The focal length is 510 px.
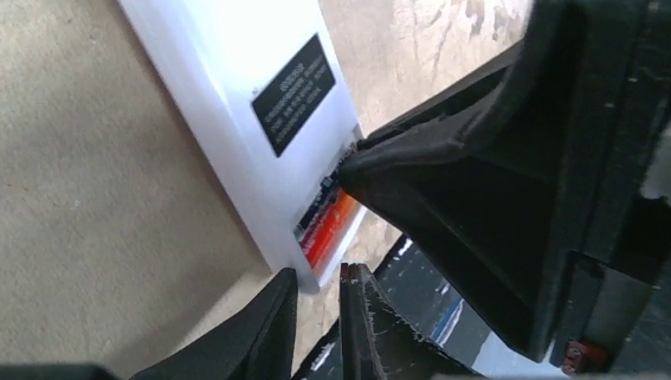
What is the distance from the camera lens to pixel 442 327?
25.8 cm

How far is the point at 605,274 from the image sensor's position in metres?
0.084

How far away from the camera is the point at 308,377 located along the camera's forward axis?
18.8cm

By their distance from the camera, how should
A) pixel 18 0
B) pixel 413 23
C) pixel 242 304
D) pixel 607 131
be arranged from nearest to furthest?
1. pixel 607 131
2. pixel 18 0
3. pixel 242 304
4. pixel 413 23

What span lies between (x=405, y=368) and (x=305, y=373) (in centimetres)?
12.0

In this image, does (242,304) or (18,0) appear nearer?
(18,0)

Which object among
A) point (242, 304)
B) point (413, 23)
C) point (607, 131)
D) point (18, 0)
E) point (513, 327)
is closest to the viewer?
point (607, 131)

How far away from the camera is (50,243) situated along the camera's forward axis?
0.115 m

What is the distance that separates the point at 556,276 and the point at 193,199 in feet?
0.311

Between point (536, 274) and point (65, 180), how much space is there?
0.106 metres

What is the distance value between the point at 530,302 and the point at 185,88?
9.1 centimetres

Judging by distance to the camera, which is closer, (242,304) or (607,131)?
(607,131)

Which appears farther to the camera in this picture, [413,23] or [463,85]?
[413,23]

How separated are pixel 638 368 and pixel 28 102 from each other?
0.128 m

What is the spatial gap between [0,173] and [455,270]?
110 mm

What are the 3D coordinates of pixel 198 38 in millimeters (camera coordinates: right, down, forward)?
(-30, -33, 112)

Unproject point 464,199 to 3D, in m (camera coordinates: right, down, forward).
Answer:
(0.031, 0.002, 0.122)

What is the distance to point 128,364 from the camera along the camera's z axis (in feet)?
0.438

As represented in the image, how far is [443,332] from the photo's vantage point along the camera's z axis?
25.8cm

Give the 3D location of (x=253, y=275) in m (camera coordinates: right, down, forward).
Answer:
(-0.026, 0.027, 0.163)

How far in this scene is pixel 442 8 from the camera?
22.8cm

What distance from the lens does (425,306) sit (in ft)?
0.811

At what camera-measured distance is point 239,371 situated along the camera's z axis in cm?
7.6
